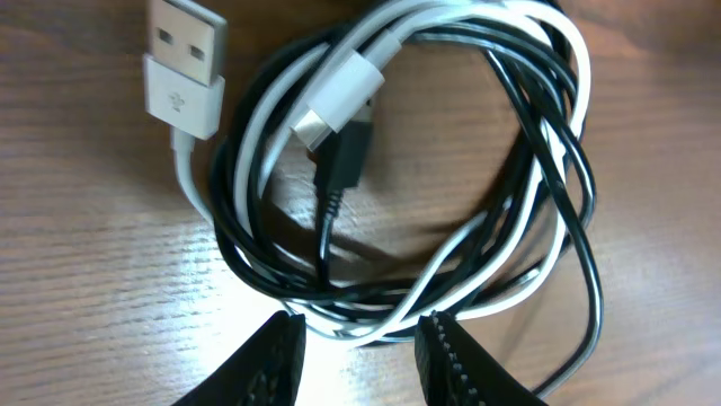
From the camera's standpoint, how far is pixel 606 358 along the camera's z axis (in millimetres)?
202

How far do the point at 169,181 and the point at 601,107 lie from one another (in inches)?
5.99

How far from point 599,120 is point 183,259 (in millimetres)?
157

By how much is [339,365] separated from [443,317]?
77 millimetres

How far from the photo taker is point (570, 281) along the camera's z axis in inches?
6.67

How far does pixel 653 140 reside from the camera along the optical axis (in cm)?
15.2

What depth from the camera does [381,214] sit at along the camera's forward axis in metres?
0.13

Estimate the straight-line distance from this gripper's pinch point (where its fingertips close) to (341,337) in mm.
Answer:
46

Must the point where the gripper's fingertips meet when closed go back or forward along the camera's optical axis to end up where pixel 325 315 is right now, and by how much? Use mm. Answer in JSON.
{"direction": "forward", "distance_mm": 34}

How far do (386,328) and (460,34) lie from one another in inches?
3.95

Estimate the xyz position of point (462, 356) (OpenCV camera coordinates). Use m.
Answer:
(0.019, 0.029, 0.070)

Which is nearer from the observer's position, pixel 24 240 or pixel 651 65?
pixel 24 240

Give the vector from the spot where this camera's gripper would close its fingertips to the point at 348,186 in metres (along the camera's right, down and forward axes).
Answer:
(-0.004, -0.039, 0.019)

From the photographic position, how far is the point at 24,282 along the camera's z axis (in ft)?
0.34

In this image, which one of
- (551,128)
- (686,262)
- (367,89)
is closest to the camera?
(367,89)

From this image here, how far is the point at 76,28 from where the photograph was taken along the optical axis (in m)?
0.09

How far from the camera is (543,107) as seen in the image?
0.12 metres

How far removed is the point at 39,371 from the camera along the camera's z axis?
11.4cm

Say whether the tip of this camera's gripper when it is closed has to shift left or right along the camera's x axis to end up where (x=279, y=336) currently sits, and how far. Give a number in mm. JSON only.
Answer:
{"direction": "left", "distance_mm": 17}

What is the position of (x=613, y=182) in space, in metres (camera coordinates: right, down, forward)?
(0.106, -0.009, 0.154)

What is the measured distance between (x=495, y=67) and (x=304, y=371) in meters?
0.13

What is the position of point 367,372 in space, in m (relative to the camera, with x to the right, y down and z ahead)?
(0.002, 0.071, 0.154)

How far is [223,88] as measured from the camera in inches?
3.83

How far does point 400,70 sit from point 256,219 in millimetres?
62

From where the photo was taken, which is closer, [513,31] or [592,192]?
[513,31]

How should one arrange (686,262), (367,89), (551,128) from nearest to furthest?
1. (367,89)
2. (551,128)
3. (686,262)

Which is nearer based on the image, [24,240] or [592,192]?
[24,240]
